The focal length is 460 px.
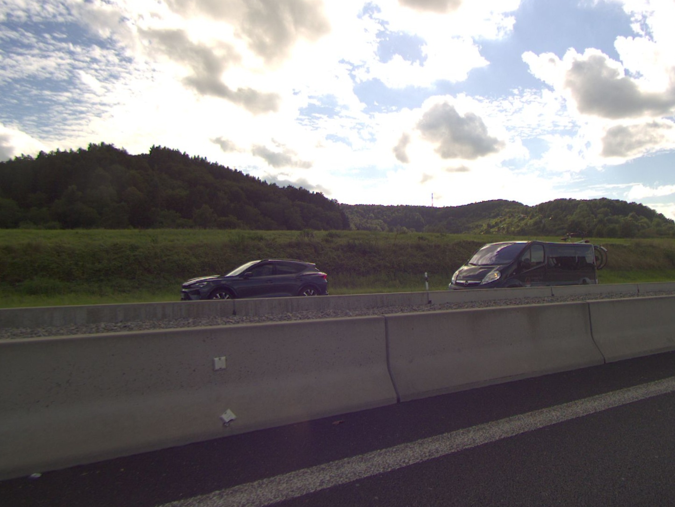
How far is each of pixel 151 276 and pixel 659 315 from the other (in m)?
20.1

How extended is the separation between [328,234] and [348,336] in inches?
1027

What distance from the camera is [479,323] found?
5372mm

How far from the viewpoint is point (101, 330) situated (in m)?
4.68

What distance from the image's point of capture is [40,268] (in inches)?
790

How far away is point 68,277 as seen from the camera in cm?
2030

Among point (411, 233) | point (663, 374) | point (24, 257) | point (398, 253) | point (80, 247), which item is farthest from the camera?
point (411, 233)

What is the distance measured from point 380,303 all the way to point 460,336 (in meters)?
2.44

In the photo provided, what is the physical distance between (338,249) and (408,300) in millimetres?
20419

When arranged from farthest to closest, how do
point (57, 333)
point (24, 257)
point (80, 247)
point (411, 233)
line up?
point (411, 233) → point (80, 247) → point (24, 257) → point (57, 333)

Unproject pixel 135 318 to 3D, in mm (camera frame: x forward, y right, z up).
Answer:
(5863, -2520, -781)

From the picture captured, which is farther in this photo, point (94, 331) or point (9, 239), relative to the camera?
point (9, 239)

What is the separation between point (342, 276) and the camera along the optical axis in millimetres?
14890

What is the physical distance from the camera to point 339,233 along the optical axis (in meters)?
34.1

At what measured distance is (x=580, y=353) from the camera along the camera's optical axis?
607cm

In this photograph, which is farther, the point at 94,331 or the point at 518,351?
the point at 518,351

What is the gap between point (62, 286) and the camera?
773 inches

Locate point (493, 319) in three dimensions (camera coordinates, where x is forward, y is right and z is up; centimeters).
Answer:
(548, 188, -76)

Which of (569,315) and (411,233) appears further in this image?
(411,233)

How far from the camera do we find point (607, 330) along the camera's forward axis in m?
6.54

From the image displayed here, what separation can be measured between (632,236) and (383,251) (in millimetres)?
34234

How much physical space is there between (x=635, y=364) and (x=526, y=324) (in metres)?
1.73

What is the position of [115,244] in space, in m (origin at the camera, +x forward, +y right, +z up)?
(22.64, -10.69, 0.40)
